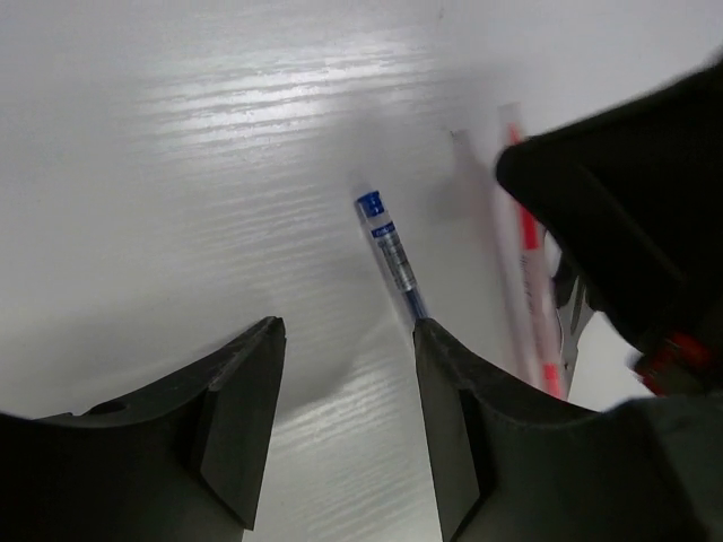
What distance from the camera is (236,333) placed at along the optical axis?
147 mm

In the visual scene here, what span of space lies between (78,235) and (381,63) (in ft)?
0.37

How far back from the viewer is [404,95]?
160 mm

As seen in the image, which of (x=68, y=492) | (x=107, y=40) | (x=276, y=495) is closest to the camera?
(x=68, y=492)

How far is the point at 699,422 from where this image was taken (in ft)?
0.11

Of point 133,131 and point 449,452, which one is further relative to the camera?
point 133,131

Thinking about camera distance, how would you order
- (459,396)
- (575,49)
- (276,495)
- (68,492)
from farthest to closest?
(575,49) > (276,495) > (459,396) > (68,492)

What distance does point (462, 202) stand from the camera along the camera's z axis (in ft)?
0.57

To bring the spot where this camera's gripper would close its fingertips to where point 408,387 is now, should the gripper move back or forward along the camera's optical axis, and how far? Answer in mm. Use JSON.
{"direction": "forward", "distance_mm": 23}

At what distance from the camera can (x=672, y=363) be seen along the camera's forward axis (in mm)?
99

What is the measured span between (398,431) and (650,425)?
149 mm

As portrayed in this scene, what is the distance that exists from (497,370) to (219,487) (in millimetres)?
62

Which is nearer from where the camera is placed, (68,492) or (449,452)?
(68,492)

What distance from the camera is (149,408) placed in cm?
7.4

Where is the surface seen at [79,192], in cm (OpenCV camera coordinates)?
(-8.3, -2.5, 12.7)

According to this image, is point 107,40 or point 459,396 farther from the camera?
point 107,40

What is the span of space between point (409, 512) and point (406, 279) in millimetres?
96

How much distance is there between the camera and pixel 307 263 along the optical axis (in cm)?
15.3

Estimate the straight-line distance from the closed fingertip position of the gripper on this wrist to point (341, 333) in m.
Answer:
0.01

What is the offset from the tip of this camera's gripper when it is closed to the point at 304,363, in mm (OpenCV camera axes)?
(-15, 14, 7)

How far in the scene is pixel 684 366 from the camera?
0.10m

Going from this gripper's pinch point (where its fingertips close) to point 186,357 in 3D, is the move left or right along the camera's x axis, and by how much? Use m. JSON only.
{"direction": "left", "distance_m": 0.051}

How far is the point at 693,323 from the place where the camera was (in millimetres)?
97

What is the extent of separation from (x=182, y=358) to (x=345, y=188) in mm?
78

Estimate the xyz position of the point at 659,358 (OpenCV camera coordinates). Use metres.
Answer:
(0.069, 0.019, 0.102)

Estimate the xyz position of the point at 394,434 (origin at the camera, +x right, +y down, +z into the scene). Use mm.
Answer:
(12, 61, 172)

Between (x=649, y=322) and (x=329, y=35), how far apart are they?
0.429 feet
